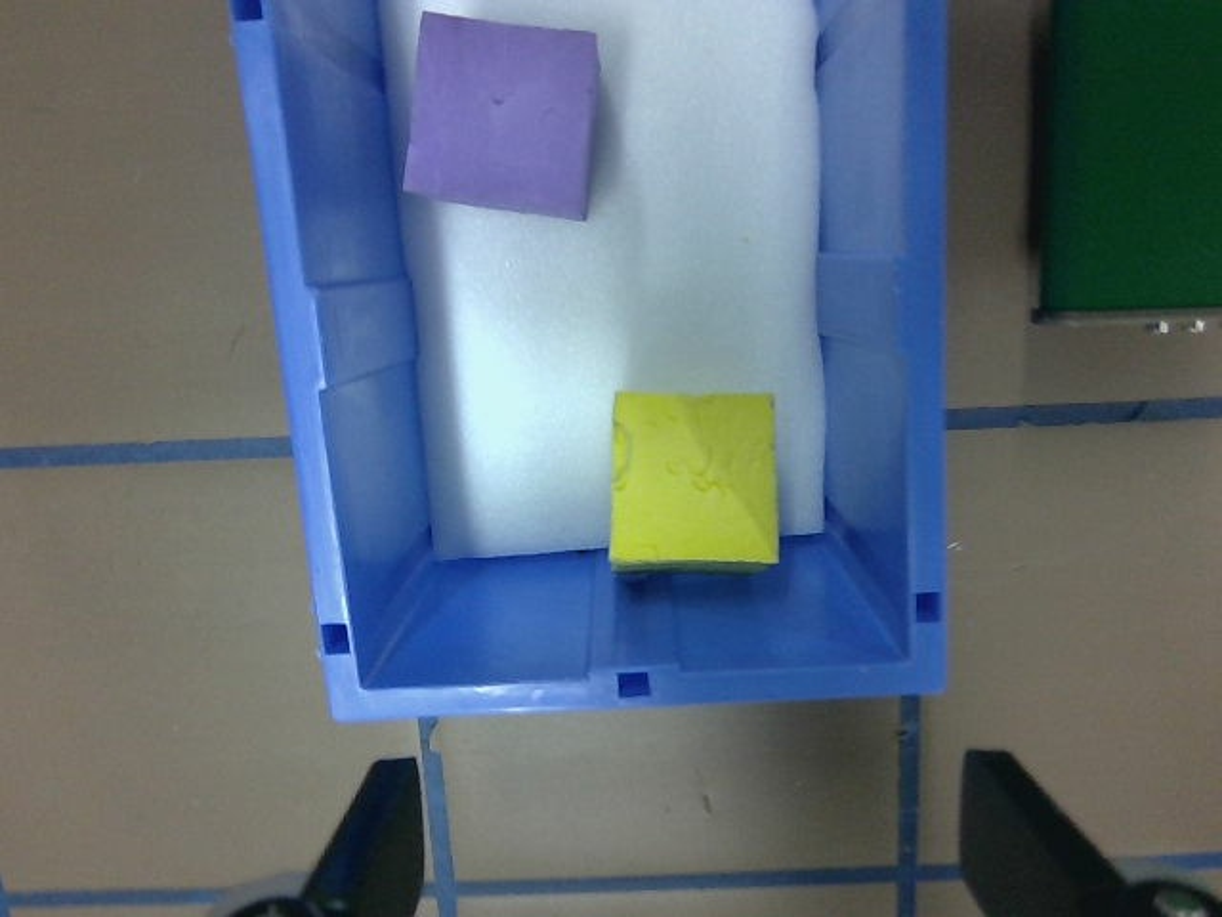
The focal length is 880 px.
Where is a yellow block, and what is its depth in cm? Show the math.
Position in the image: (692, 480)
Opposite edges: (693, 569), (696, 395)
Size in the image = √((696 - 693)² + (569 - 395)²) = 174 px
Real size ≈ 6.3 cm
Depth = focal length · real size / size in the image = 880 · 6.3 / 174 = 31.9 cm
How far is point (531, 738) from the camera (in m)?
0.446
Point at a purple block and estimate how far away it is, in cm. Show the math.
Position in the image: (501, 115)
Opposite edges: (411, 106), (595, 127)
Size in the image = √((595 - 411)² + (127 - 106)²) = 185 px
Real size ≈ 6.2 cm
Depth = focal length · real size / size in the image = 880 · 6.2 / 185 = 29.5 cm
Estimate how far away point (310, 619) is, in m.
0.436
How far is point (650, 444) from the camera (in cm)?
31.8
